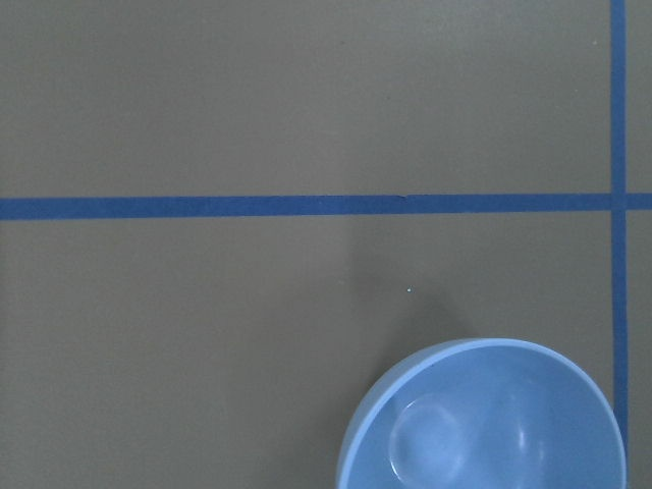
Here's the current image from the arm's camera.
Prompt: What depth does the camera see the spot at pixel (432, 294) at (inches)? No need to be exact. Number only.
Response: 10

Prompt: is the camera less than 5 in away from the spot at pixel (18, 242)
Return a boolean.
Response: false

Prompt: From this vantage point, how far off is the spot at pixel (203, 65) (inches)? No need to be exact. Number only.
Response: 9

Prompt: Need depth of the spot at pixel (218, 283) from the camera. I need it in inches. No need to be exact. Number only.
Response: 9

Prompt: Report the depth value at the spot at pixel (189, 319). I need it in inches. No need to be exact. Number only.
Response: 9

